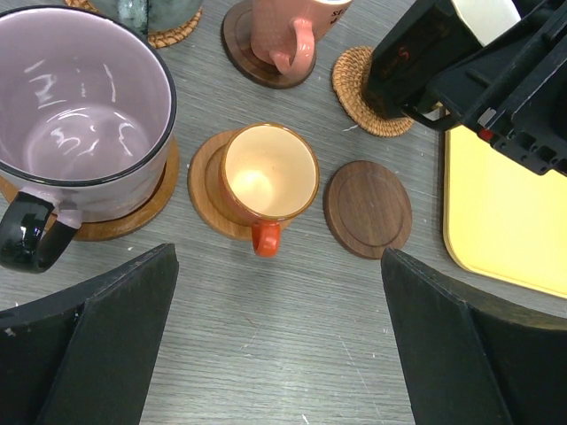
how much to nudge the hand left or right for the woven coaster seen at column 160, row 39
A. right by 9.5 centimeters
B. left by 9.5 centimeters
B
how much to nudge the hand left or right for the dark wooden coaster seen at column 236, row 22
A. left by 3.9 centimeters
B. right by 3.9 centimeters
A
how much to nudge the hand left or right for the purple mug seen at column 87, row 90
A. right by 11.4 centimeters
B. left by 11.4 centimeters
B
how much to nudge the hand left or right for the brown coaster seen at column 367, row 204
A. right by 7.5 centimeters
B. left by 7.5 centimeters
A
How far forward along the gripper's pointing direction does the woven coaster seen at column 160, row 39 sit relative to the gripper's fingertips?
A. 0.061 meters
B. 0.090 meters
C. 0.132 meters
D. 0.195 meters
D
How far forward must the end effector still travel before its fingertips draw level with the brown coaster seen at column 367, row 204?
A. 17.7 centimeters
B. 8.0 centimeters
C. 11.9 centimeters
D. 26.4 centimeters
C
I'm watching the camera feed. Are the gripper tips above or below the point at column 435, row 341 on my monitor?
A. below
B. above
B
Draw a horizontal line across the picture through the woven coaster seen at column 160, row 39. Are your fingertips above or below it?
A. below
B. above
A
